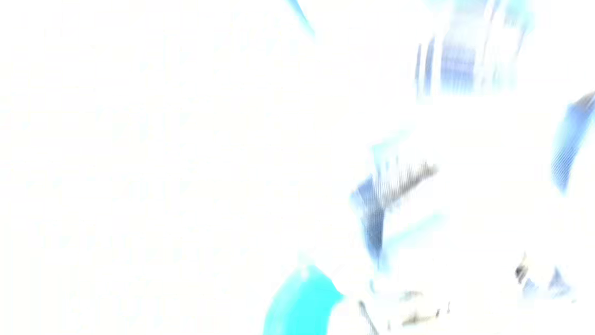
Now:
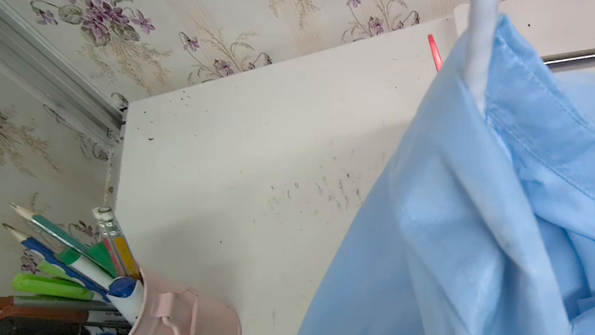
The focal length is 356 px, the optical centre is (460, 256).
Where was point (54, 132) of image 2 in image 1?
out of view
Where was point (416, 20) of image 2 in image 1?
out of view
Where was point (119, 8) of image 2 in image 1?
out of view
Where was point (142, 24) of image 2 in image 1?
out of view
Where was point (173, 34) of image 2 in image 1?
out of view
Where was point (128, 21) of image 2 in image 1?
out of view
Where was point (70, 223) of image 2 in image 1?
out of view
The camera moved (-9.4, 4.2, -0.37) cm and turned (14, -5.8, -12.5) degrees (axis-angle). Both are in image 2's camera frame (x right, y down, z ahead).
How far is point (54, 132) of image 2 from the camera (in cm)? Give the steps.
Match in image 1: out of view, so can't triangulate
Depth by eye ≈ 45.4 cm
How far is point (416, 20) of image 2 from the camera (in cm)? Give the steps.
Match in image 1: out of view, so can't triangulate
Depth by eye ≈ 55.3 cm
